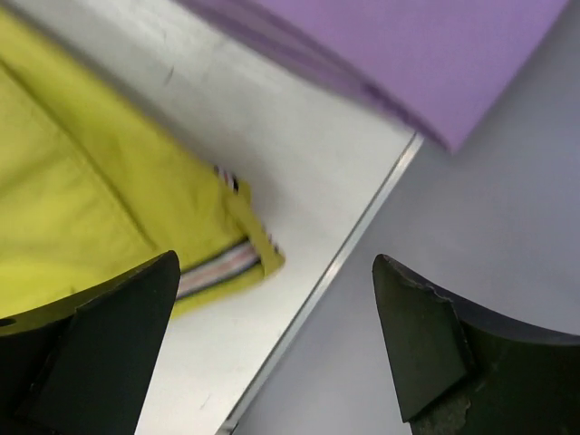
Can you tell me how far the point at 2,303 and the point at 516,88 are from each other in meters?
0.420

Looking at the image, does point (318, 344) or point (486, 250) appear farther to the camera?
point (318, 344)

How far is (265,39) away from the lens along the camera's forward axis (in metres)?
0.189

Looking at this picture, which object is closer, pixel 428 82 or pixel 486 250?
pixel 428 82

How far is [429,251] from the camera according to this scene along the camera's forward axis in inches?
11.59

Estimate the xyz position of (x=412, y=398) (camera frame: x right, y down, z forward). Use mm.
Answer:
(37, 53, 106)

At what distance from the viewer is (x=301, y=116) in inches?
10.55

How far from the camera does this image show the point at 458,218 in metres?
0.284

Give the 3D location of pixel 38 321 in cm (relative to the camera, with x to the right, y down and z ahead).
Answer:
(-5.4, 2.1, 7.5)

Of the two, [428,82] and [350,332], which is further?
[350,332]

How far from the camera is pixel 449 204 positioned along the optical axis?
0.294 m

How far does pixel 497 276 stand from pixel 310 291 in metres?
0.160

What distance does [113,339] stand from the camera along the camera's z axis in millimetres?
95

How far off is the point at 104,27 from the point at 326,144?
0.554ft

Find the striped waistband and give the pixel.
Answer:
(227, 263)

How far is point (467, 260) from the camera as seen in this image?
0.869ft

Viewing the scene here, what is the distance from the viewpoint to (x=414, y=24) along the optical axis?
186 millimetres

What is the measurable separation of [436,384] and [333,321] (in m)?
0.269
